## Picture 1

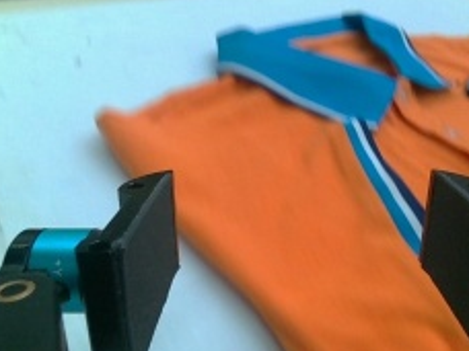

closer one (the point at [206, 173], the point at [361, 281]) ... The point at [361, 281]
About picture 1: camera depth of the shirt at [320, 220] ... 221 millimeters
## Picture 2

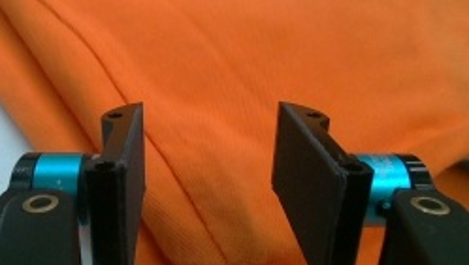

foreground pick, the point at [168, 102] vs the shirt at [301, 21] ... The point at [168, 102]
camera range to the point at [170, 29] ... 174 millimeters
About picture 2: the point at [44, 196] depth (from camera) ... 69 millimeters
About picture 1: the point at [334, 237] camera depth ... 212 millimeters
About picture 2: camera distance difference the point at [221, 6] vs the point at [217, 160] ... 60 millimeters
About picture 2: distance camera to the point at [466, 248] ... 67 millimeters
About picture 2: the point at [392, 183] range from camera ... 85 millimeters
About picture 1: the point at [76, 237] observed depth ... 83 millimeters
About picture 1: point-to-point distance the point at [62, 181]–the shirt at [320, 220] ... 128 millimeters
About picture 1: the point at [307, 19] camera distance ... 433 millimeters
